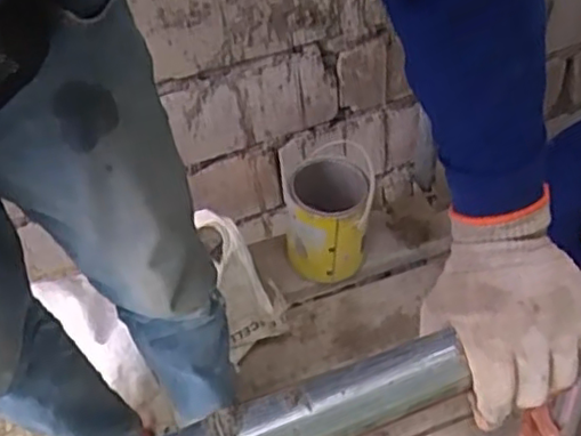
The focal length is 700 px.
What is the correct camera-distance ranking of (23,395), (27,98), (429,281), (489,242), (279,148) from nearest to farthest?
(489,242) → (27,98) → (23,395) → (429,281) → (279,148)

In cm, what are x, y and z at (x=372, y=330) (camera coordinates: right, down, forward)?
(15.5, 21.1, 130.9)

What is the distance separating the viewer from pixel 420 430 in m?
1.190

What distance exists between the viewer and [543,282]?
0.464 metres

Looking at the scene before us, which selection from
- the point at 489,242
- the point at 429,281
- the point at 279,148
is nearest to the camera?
the point at 489,242

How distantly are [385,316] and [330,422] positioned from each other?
35.91 inches

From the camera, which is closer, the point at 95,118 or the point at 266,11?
the point at 95,118

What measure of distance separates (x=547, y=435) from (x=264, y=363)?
562 mm

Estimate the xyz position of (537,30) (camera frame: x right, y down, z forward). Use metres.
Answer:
(0.141, -0.108, 0.388)

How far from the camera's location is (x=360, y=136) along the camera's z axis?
1.611m

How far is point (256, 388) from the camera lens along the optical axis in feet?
3.991

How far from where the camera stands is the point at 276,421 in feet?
1.431

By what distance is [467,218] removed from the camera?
0.489 meters

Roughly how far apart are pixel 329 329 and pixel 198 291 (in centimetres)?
56.5

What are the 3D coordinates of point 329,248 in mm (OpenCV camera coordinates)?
(73, 56, 1302)

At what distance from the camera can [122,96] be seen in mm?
608

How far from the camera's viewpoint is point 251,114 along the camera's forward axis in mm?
1469

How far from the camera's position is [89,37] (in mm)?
560

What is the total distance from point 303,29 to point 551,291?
39.37 inches

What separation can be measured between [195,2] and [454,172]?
88.8 cm

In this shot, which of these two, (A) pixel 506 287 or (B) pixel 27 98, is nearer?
(A) pixel 506 287

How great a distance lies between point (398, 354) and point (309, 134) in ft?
3.719

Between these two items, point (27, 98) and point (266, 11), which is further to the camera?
point (266, 11)
